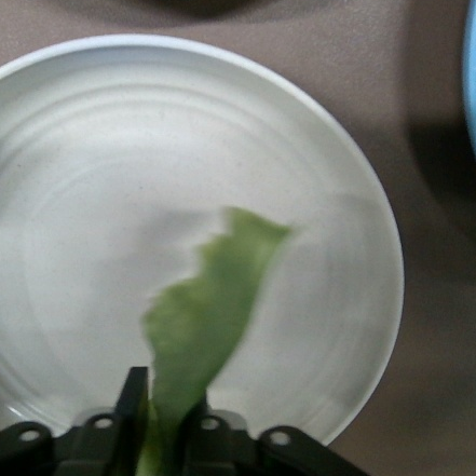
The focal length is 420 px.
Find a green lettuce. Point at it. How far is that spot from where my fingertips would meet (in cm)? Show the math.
Where the fingertips would meet: at (167, 405), depth ≈ 16.4 cm
Green lettuce: at (195, 321), depth ≈ 16.7 cm
Ahead = object depth − fingertip depth = 16.7 − 16.4 = 0.3 cm
Right of the fingertips ≈ 1.1 cm
Down from the fingertips ≈ -3.3 cm
Total distance = √(ahead² + right² + down²) = √(0.3² + 1.1² + (-3.3)²) = 3.5 cm
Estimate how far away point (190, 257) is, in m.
0.17
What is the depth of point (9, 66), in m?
0.13
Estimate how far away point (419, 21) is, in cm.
14.6
